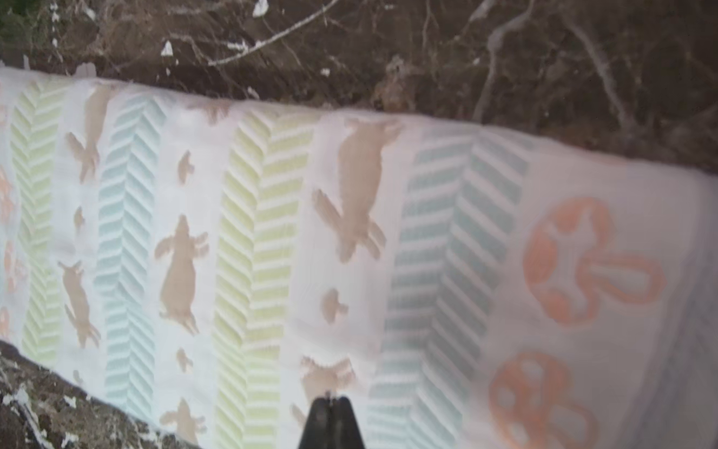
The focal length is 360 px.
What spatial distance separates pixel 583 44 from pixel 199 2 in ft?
0.497

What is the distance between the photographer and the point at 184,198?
13.3cm

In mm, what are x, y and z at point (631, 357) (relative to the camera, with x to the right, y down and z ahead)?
(69, 32, 101)

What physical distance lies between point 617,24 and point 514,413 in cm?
11.4

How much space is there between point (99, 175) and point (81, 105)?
3.2cm

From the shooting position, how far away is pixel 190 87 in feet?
0.530

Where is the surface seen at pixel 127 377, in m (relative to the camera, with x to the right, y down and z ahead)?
(-0.108, 0.067, 0.164)

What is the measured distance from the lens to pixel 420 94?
135 millimetres

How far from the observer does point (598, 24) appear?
0.384 feet

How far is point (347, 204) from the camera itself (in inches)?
4.67

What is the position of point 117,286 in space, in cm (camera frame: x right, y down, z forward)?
(-10.7, 2.6, 15.3)

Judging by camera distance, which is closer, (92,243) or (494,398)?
(494,398)

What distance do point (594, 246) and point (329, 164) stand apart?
0.252 ft

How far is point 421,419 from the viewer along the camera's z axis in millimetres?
120

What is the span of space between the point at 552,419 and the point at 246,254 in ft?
0.343

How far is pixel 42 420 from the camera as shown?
23.0cm

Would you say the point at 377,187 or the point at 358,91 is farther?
the point at 358,91

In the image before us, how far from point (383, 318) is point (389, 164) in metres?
0.046

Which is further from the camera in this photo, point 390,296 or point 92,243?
point 92,243

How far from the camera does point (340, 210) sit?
0.119 metres

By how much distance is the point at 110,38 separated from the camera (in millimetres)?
171
